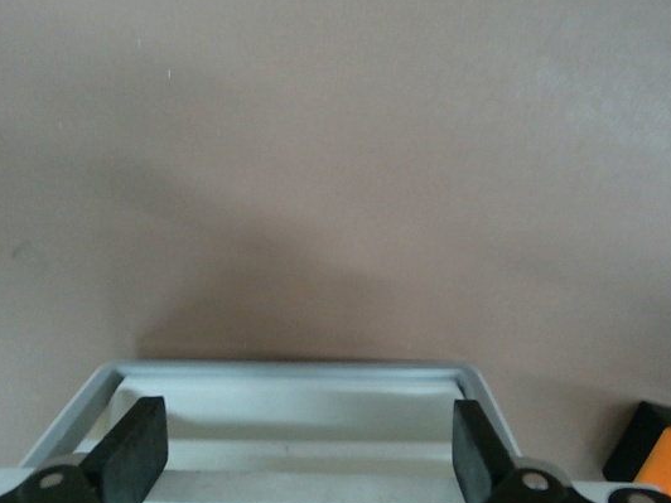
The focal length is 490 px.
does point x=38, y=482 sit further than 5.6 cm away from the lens Yes
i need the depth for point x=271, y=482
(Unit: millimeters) Looks like 195 mm.
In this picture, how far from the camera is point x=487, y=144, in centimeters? Around 31.9 cm.
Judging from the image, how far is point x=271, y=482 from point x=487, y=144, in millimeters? About 240 mm, straight-line.
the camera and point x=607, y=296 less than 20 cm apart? No
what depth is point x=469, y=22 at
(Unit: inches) Around 11.6 in.
